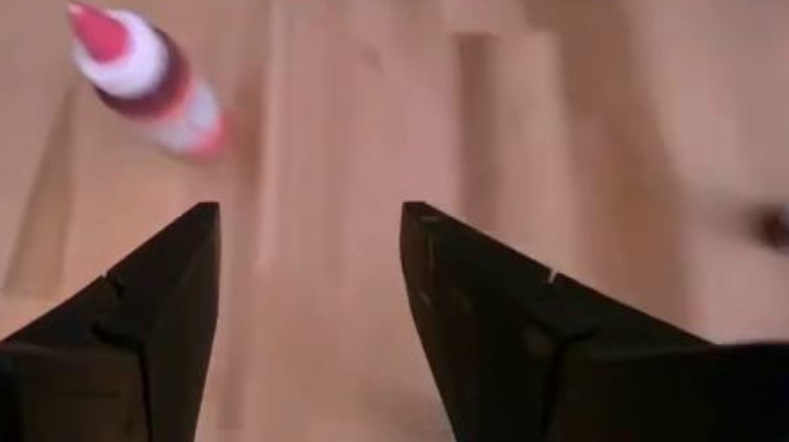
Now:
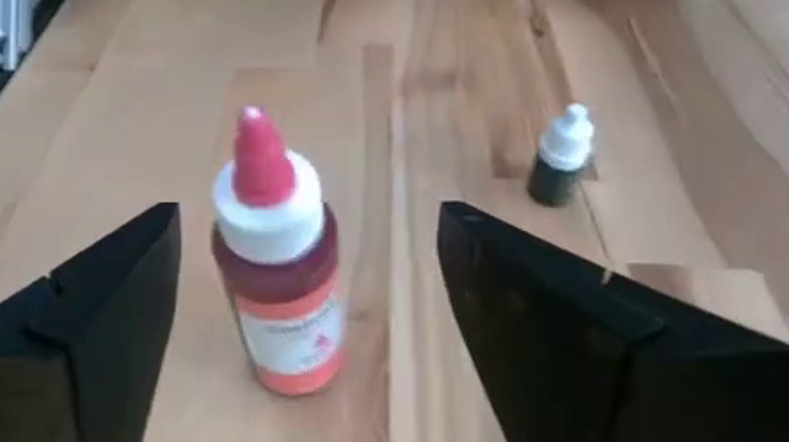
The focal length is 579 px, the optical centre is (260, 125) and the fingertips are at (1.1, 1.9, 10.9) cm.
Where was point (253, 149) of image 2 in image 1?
[91, 29]
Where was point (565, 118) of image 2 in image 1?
out of view
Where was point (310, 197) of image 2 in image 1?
[148, 46]
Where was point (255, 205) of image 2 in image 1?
[109, 62]
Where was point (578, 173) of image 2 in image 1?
out of view
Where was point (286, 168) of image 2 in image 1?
[122, 33]
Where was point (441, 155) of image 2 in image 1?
out of view
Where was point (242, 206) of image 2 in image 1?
[101, 65]
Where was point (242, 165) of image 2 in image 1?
[89, 40]
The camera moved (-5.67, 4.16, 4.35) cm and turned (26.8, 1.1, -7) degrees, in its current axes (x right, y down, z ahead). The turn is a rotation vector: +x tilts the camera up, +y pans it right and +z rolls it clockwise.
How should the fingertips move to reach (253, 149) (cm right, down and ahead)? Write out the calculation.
Match in image 1: (91, 29)
Lens distortion: small
Without the rotation = (91, 29) rotated by (-26.8, -1.1, 7) degrees = (71, 284)
Shift in x = 71 - 253 = -182 px
Pixels from centre = 71 - 260 = -189 px
Depth = (focal length · move right - pixels from centre · move ahead) / shift = (579 · (-5.67) - (-189) · 4.35) / (-182) = (-3282.93 - (-822.15)) / (-182) = -2460.78 / (-182) = 13.5 cm
Right of the camera = (x - centre x) · depth / focal length = (253 - 260) · 13.5 / 579 = -0.2 cm
Down from the camera = (y - centre y) · depth / focal length = (149 - 125) · 13.5 / 579 = 0.6 cm
Offset = (right, down, depth) - fingertips = (-0.2, 0.6, 13.5) - (1.1, 1.9, 10.9) = (-1.3, -1.3, 2.6) cm
Between the fingers? no
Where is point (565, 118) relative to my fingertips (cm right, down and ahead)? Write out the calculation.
Match in image 1: out of view, so can't triangulate
Depth by eye ≈ 21.6 cm
Right of the camera = (x - centre x) · depth / focal length = (565 - 260) · 21.6 / 579 = 11.4 cm
Down from the camera = (y - centre y) · depth / focal length = (118 - 125) · 21.6 / 579 = -0.3 cm
Offset = (right, down, depth) - fingertips = (11.4, -0.3, 21.6) - (1.1, 1.9, 10.9) = (10.3, -2.2, 10.7) cm
Between the fingers? no
